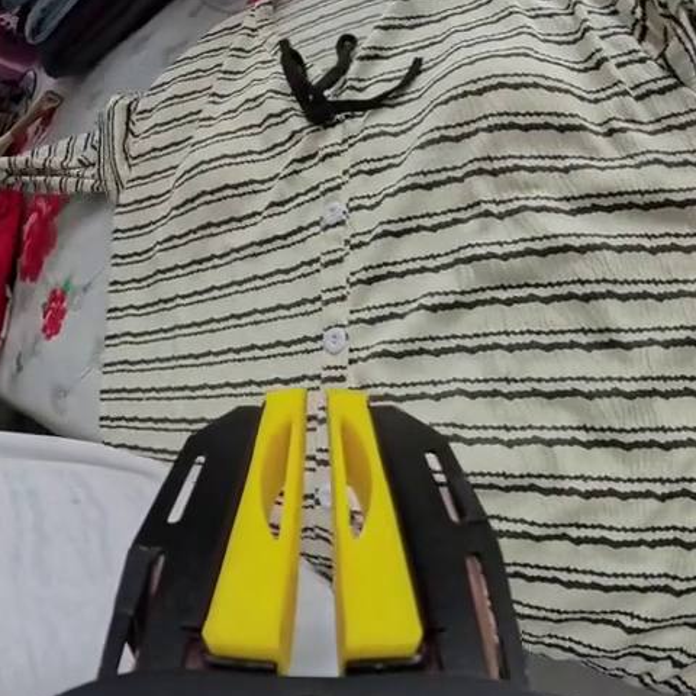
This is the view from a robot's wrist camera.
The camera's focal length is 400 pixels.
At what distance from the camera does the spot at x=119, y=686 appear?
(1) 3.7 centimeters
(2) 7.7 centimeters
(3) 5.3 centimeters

1

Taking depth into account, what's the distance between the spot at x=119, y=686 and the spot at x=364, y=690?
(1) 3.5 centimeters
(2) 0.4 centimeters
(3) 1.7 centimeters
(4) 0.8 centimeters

1

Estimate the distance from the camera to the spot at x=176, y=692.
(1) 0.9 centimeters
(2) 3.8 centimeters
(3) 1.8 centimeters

2

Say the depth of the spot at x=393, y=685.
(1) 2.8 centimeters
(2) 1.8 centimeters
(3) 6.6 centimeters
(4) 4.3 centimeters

4

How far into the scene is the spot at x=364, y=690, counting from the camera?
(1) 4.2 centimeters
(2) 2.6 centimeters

1

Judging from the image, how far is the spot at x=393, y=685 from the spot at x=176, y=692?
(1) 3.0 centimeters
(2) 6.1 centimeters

1

